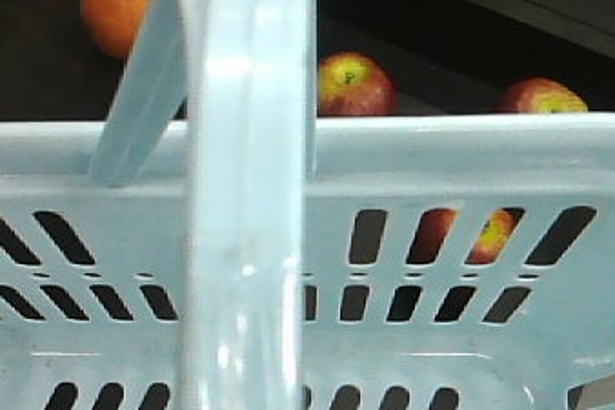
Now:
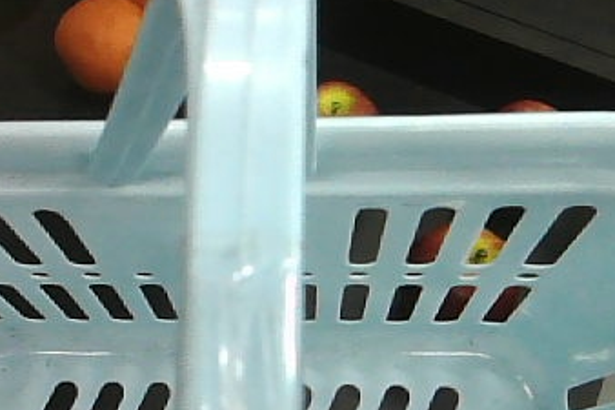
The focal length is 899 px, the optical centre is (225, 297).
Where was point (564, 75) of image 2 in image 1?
[578, 56]
